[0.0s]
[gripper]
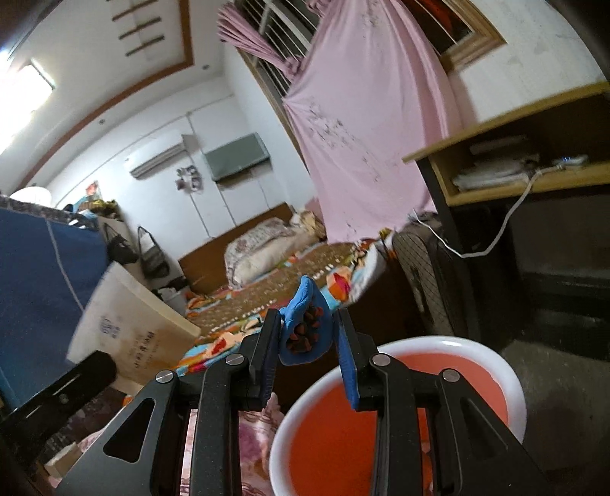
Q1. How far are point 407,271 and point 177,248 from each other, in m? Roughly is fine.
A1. roughly 2.5 meters

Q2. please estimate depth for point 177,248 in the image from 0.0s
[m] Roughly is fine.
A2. 2.4 meters, roughly.

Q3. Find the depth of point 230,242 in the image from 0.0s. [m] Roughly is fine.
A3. The depth is 2.5 meters.

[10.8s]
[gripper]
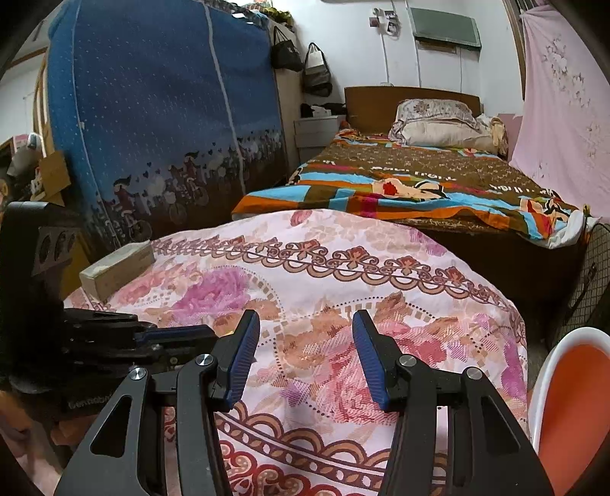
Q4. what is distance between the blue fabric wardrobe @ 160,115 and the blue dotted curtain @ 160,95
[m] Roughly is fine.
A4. My estimate is 0.1 meters.

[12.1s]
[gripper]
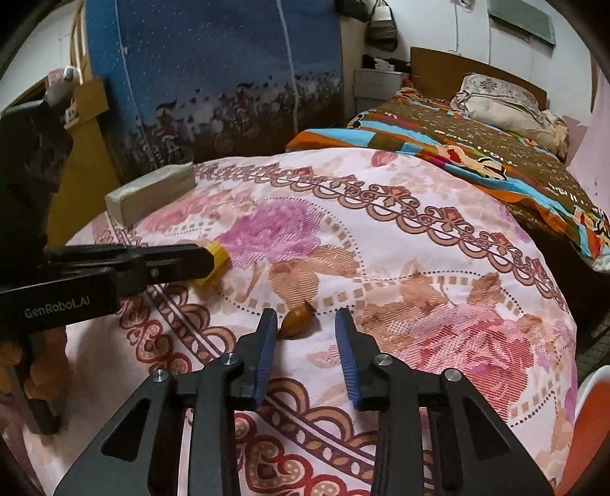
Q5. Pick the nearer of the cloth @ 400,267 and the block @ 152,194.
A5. Pretty sure it's the cloth.

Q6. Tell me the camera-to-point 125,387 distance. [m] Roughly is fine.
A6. Somewhere near 0.1 meters.

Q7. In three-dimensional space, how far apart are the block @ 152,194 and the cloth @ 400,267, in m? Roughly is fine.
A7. Approximately 0.3 meters.

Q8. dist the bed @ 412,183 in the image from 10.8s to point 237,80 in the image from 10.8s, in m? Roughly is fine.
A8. Close to 1.1 meters.

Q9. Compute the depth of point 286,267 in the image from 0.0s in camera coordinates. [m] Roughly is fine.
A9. Somewhere near 1.8 meters.

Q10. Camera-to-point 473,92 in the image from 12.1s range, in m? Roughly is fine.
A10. Roughly 1.1 meters from the viewpoint.

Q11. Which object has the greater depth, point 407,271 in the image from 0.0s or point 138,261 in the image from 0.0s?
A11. Point 138,261 in the image from 0.0s is further.

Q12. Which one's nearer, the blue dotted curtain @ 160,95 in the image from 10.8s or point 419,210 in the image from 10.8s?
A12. Pretty sure it's point 419,210 in the image from 10.8s.

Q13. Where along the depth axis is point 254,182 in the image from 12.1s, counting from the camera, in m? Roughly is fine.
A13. I'd estimate 0.2 meters.

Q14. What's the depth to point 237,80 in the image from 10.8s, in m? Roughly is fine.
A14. I'd say 1.0 meters.

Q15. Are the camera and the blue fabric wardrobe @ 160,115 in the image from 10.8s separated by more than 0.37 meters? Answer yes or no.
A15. yes

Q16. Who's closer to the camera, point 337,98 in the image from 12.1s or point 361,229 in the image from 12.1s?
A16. Point 361,229 in the image from 12.1s is closer.

